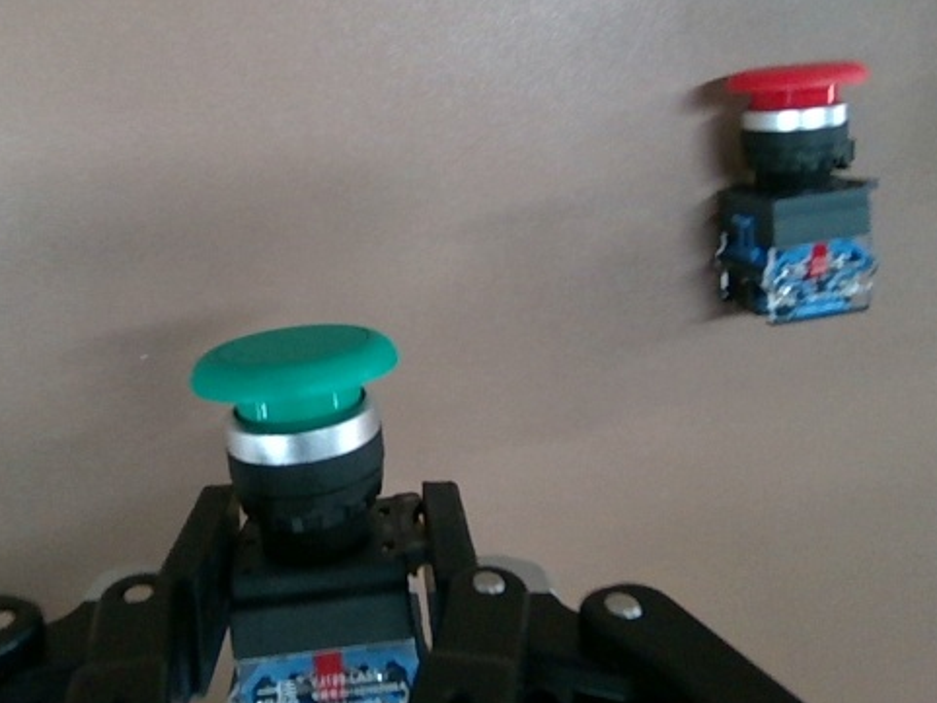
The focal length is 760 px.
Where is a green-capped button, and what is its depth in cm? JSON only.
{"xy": [289, 380], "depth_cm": 12.8}
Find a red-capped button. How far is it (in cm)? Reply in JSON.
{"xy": [799, 84], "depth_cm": 21.4}
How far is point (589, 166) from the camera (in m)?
0.247
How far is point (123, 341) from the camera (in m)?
0.247
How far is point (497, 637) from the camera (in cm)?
10.1
